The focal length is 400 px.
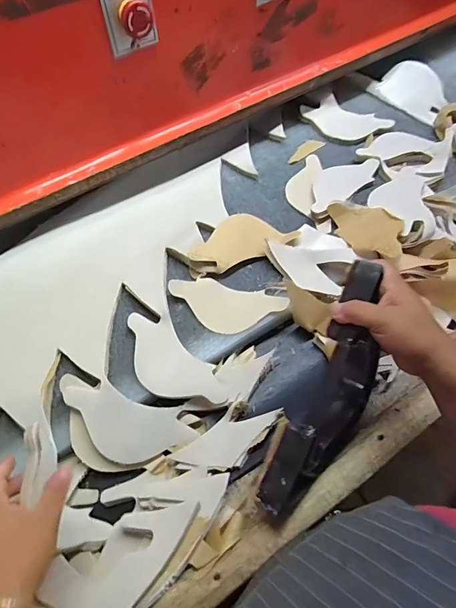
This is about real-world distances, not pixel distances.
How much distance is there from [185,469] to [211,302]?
21.5cm

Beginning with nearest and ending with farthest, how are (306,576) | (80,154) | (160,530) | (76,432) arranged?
(306,576)
(160,530)
(76,432)
(80,154)

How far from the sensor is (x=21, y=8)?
408 millimetres

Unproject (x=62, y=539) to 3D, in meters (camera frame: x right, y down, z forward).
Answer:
(-0.182, 0.259, 0.444)

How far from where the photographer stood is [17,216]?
0.547 metres

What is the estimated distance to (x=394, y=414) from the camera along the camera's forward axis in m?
0.476

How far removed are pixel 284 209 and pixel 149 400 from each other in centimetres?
36.0

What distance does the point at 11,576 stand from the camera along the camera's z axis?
308 millimetres

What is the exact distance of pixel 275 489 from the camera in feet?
1.315

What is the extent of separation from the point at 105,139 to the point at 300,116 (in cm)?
35.0

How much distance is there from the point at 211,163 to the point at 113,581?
60.2 centimetres

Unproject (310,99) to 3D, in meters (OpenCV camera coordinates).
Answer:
(0.147, -0.366, 0.721)

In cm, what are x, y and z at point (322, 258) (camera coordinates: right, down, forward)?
(13.7, -6.5, 58.1)

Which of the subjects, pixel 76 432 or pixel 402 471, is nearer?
pixel 76 432

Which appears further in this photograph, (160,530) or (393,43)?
(393,43)

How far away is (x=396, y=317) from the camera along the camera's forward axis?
382mm

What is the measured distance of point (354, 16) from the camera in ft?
2.097

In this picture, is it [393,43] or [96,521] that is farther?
[393,43]

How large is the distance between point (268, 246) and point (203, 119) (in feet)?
0.728

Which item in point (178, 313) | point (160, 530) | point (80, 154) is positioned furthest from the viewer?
point (80, 154)

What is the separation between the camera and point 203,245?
1.910ft

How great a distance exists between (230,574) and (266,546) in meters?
0.042

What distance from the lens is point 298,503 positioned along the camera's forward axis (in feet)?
1.406
